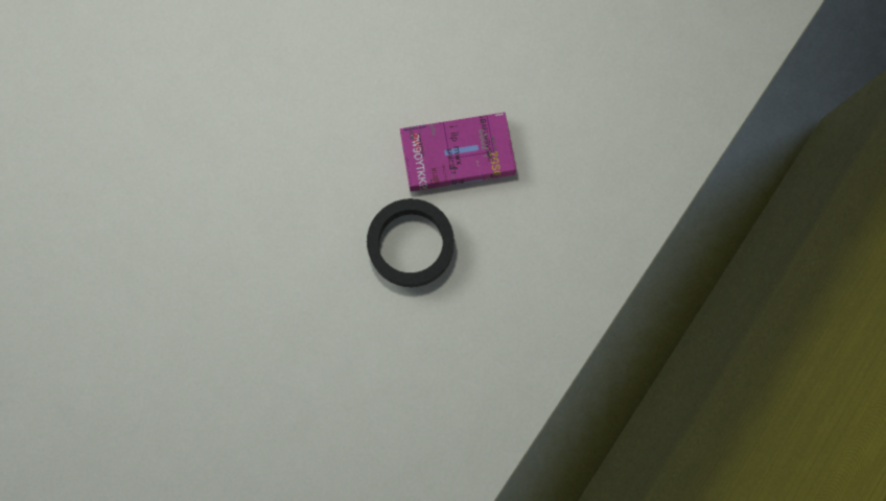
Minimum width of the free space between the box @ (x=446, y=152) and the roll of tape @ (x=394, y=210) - 1.5 cm
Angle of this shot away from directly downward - 12 deg
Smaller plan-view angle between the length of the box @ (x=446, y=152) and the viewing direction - 80 deg
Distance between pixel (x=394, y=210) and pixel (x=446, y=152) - 9.5 cm
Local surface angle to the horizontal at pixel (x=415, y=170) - 0 deg
